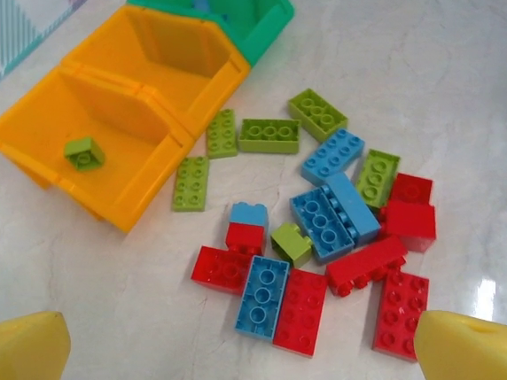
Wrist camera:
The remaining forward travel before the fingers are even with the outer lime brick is 32 centimetres.
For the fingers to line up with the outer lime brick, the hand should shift 9 centimetres right.
